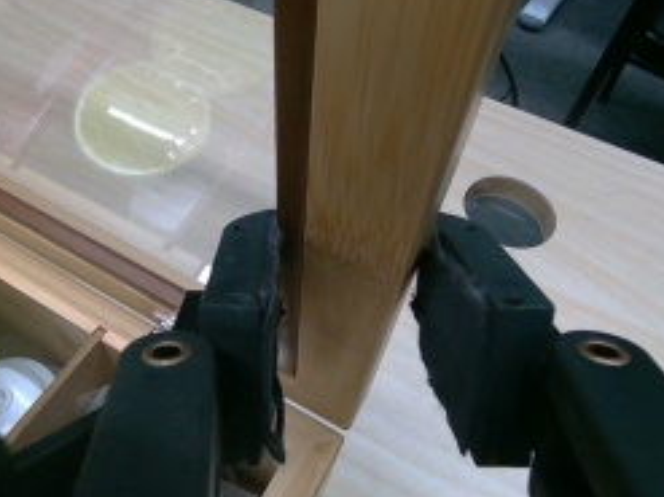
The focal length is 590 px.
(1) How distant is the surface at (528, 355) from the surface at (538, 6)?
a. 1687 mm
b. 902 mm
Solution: a
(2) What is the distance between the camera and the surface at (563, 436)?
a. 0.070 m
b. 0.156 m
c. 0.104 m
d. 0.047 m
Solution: a
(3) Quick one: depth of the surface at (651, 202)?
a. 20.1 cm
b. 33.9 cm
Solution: b
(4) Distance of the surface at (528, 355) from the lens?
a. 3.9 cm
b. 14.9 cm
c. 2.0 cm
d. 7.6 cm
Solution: d
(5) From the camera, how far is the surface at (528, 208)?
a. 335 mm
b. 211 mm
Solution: a
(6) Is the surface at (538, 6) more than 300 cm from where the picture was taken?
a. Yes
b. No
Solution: b
